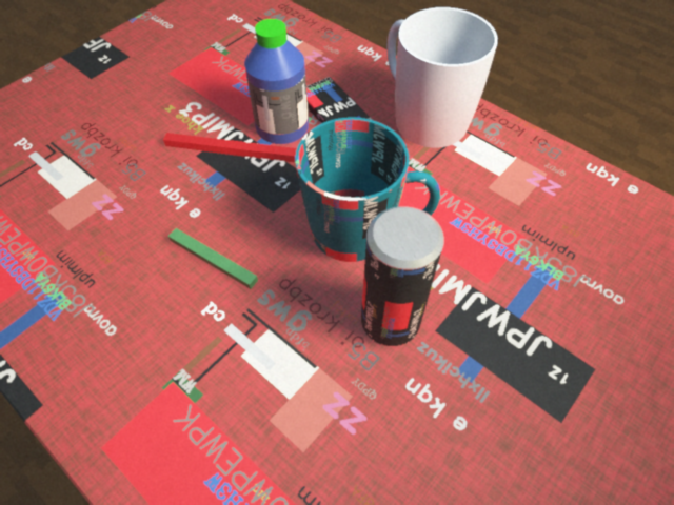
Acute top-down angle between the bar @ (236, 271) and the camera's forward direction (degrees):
56 degrees
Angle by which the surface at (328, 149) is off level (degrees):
86 degrees
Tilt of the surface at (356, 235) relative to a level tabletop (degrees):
85 degrees
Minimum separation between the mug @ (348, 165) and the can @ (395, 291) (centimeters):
3.3 cm
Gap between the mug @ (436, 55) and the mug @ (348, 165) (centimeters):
8.8 cm
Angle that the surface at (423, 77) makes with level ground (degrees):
89 degrees
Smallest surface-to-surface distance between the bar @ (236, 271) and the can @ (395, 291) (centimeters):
10.3 cm
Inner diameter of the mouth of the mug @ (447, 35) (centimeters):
9.2 cm
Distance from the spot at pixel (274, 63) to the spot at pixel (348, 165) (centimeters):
12.5 cm
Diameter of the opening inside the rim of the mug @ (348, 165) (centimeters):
9.0 cm
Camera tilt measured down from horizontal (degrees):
56 degrees
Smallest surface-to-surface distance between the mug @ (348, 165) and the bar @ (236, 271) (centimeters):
6.5 cm
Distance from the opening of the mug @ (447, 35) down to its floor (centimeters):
10.7 cm
